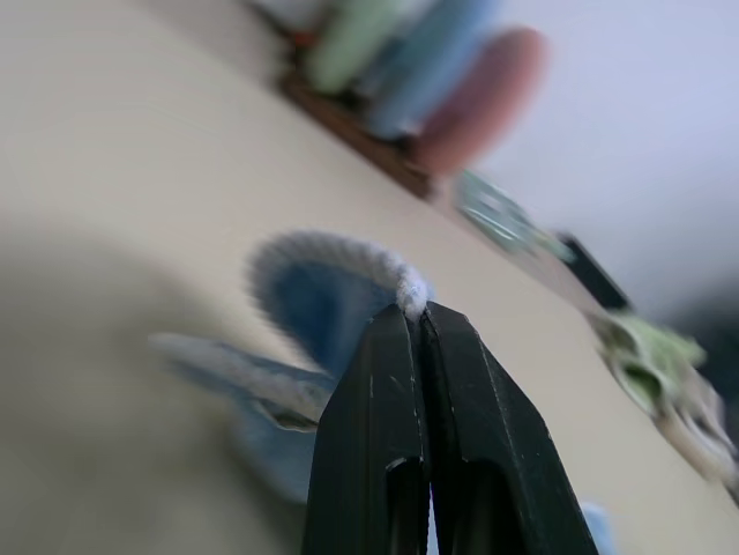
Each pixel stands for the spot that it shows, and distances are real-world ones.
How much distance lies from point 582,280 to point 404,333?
0.850 metres

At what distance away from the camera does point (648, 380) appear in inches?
24.61

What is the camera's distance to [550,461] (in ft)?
0.197

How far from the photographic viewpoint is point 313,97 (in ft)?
1.495

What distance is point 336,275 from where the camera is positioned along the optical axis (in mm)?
106

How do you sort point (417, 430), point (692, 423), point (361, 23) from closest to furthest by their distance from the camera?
point (417, 430), point (361, 23), point (692, 423)

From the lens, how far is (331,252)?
107 millimetres

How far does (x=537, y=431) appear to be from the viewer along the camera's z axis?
0.206 feet

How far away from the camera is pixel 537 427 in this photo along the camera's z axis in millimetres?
64

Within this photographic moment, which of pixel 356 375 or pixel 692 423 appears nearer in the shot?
pixel 356 375

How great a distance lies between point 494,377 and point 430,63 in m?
0.406

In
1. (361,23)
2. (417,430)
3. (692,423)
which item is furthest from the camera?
(692,423)

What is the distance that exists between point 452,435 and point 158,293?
172 mm

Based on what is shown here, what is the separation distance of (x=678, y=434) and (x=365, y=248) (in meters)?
0.687

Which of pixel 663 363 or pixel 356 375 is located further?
pixel 663 363

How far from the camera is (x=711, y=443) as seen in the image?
60.4cm

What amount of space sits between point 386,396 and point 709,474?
77.0cm

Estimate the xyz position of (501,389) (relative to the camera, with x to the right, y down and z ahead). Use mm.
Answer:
(20, 16, 67)

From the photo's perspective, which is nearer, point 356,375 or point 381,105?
point 356,375

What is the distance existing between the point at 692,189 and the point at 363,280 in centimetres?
94.2

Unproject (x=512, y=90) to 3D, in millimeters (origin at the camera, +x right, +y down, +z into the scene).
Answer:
(137, -181, 433)

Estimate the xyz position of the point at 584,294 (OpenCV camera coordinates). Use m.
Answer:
(0.387, 0.026, 0.814)

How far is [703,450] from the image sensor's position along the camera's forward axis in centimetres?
60.6
